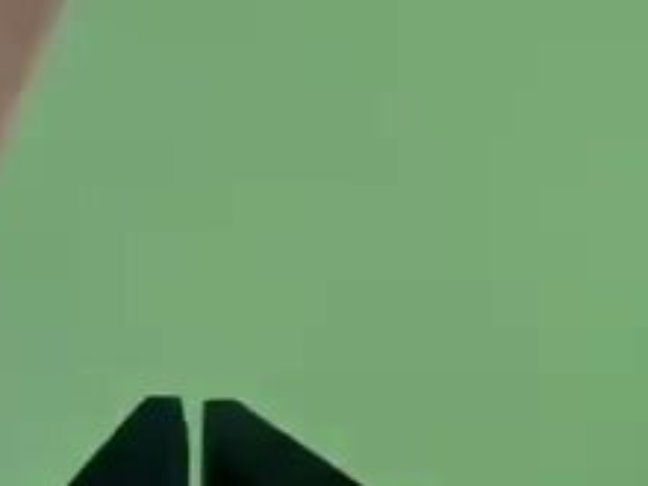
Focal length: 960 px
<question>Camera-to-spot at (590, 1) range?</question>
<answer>That's 0.295 m.</answer>
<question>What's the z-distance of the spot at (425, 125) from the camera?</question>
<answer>About 0.266 m.</answer>
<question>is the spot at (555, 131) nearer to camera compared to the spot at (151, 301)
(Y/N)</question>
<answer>N</answer>
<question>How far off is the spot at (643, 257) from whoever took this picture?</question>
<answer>About 0.279 m from the camera.</answer>
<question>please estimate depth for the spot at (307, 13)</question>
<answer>Approximately 0.262 m.</answer>
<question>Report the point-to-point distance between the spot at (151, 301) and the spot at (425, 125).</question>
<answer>Around 0.089 m.</answer>
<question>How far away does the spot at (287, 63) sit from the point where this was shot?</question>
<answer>I'd say 0.256 m.</answer>
